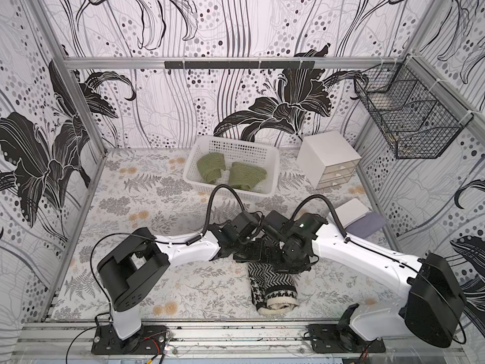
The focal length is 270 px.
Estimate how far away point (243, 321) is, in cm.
79.3
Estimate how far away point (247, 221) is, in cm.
69.2
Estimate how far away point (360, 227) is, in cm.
95.5
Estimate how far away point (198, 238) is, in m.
0.58
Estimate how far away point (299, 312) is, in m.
0.80
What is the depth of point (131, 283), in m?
0.46
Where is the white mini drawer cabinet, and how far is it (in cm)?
(327, 159), 99.9 cm
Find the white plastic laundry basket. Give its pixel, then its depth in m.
(252, 168), 1.053 m
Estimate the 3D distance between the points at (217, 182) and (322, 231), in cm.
59.0
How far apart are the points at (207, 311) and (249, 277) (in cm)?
16.3
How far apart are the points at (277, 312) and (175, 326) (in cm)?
30.1
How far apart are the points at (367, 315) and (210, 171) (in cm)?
67.0
